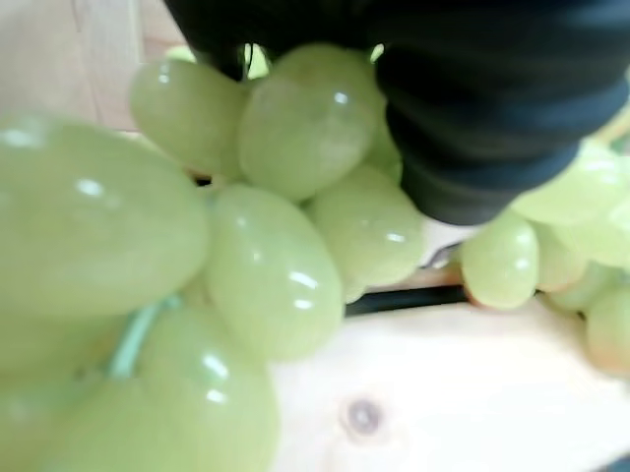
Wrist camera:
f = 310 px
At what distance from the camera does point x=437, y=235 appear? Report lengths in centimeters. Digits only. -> 7.5
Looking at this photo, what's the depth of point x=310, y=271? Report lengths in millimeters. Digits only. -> 61
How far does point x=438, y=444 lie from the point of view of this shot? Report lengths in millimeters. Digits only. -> 88
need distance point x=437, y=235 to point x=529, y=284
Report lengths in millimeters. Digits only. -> 46
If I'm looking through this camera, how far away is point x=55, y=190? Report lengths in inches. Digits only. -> 1.8
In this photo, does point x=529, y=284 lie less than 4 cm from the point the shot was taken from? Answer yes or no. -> No.
